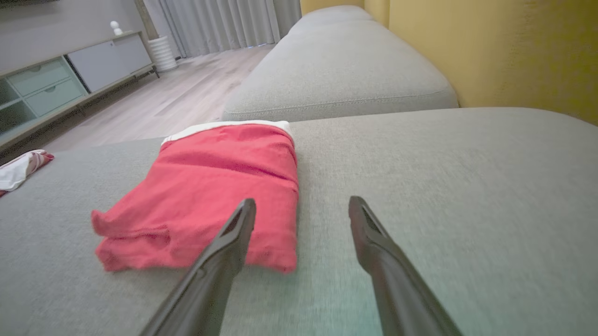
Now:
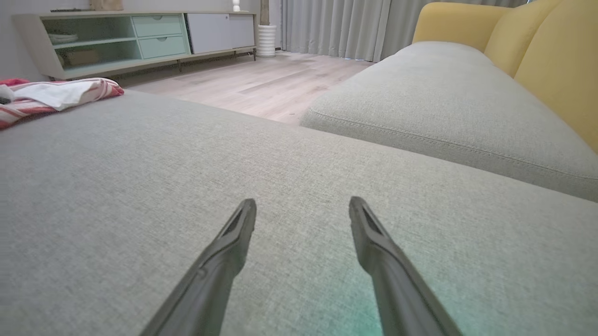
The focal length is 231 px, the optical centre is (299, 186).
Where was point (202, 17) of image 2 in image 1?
[84, 53]
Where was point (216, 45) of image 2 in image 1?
[111, 75]
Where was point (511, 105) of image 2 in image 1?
[376, 56]
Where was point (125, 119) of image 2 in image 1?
[72, 176]
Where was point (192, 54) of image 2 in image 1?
[90, 93]
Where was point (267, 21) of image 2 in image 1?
[156, 34]
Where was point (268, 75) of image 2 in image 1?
[179, 89]
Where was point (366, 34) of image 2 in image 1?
[259, 19]
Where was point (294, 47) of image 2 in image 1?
[194, 51]
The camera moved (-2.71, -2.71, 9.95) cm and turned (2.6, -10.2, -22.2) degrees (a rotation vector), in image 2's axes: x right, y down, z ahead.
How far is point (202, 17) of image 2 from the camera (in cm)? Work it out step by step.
Match in image 1: (84, 53)
Lens distortion: too large to triangulate
Estimated depth ~ 200.8 cm
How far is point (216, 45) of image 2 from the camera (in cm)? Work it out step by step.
Match in image 1: (111, 75)
Lens distortion: small
With the camera's turn undone = (111, 75) rotated by (-2.6, 10.2, 22.2) degrees = (219, 50)
Shift in y = 50 - 45 = 5 px, too small to triangulate
Estimated depth ~ 224.4 cm
